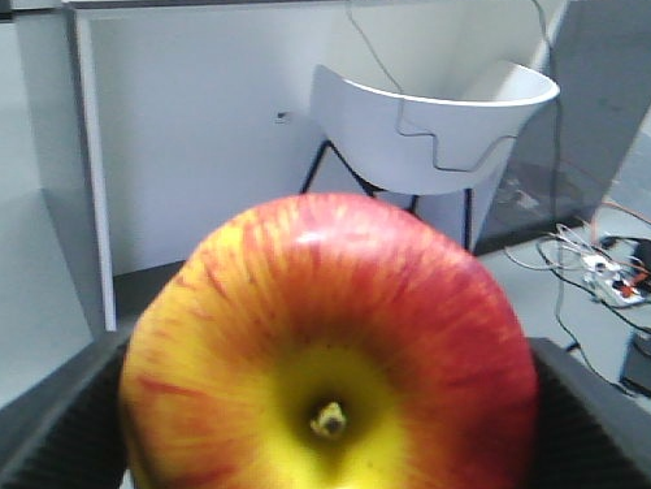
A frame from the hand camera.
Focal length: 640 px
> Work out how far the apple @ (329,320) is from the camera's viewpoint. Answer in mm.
About 103 millimeters.
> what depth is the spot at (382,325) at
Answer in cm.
10.3 centimeters, roughly.
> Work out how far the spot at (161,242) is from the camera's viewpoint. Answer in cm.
184.4 centimeters.
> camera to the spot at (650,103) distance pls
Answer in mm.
It's roughly 2039 millimeters from the lens.
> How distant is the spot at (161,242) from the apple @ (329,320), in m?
That's roughly 1.803 meters.
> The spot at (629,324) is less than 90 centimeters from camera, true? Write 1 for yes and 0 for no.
0
